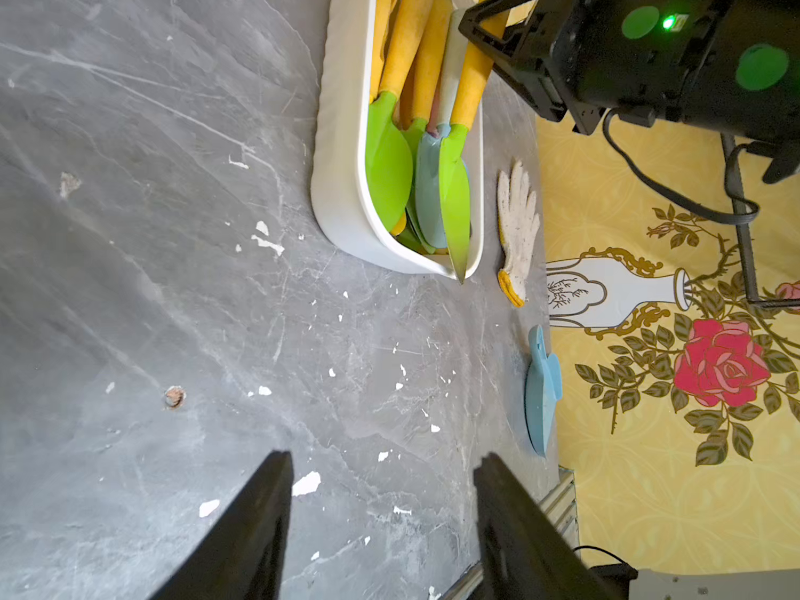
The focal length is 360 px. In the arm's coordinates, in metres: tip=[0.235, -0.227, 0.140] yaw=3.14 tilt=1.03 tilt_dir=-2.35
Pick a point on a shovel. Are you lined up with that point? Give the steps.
Shovel: at (455, 198)
Going straight down, the gripper lands at: (176, 412)
Gap right in the image ≈ 0.177 m
Gap up in the image ≈ 0.142 m
Image right, in the arm's axes = (cos(yaw), sin(yaw)) = (cos(3.14), sin(3.14)) = (-1.000, 0.002)
Image up, in the arm's axes = (-sin(yaw), cos(yaw)) = (-0.002, -1.000)
Move = gap right · image right + gap up · image up = 0.177 · (-1.000, 0.002) + 0.142 · (-0.002, -1.000) = (-0.177, -0.142) m
Target = tip + move = (0.235, -0.227) + (-0.177, -0.142) = (0.058, -0.369) m
Distance to move = √((-0.177)² + (-0.142)²) = 0.227 m
Lined up (within 0.02 m)? 0.227 ≥ 0.02, so no
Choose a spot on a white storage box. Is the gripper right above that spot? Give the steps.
White storage box: at (339, 182)
Going straight down, the gripper lands at: (176, 412)
Gap right in the image ≈ 0.066 m
Gap up in the image ≈ 0.124 m
Image right, in the arm's axes = (cos(yaw), sin(yaw)) = (cos(3.14), sin(3.14)) = (-1.000, 0.002)
Image up, in the arm's axes = (-sin(yaw), cos(yaw)) = (-0.002, -1.000)
Move = gap right · image right + gap up · image up = 0.066 · (-1.000, 0.002) + 0.124 · (-0.002, -1.000) = (-0.066, -0.124) m
Target = tip + move = (0.235, -0.227) + (-0.066, -0.124) = (0.169, -0.351) m
Distance to move = √((-0.066)² + (-0.124)²) = 0.140 m
Lined up (within 0.02 m)? 0.140 ≥ 0.02, so no
